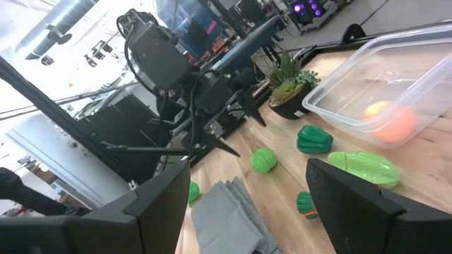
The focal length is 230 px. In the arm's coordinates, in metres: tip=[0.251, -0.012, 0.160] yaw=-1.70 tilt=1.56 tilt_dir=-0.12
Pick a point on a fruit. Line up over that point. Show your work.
Fruit: pixel (263, 160)
Spot straight below the gripper: below the image
Offset right in the image ≈ -0.052 m
Offset up in the image ≈ 0.277 m
Image right, in the arm's axes = (cos(yaw), sin(yaw)) = (cos(-1.70), sin(-1.70)) = (-0.129, -0.992)
Image up, in the arm's axes = (-sin(yaw), cos(yaw)) = (0.992, -0.129)
Move = offset right * image right + offset up * image up = -0.052 * (-0.129, -0.992) + 0.277 * (0.992, -0.129) = (0.281, 0.016) m
Goal = tip + move = (0.251, -0.012) + (0.281, 0.016) = (0.532, 0.004) m
Distance to move = sqrt(0.281^2 + 0.016^2) = 0.281 m
Lined up already (within 0.02 m)? 0.281 >= 0.02, so no
